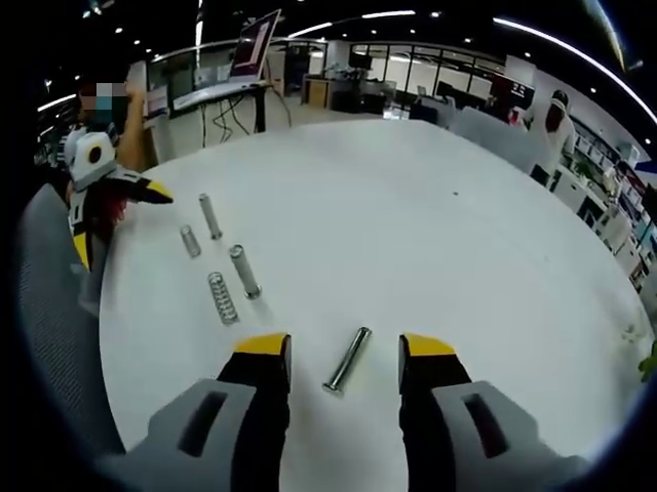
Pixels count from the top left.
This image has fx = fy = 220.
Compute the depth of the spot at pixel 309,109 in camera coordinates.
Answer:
Looks like 402.9 centimetres.
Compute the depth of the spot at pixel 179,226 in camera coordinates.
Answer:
Looks like 25.1 centimetres.
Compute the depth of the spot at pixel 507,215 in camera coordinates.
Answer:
Looks like 34.5 centimetres.
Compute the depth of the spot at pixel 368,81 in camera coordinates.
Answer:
Looks like 383.9 centimetres.
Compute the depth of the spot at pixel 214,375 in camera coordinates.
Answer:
Looks like 12.9 centimetres.
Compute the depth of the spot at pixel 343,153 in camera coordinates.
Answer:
Looks like 45.5 centimetres.
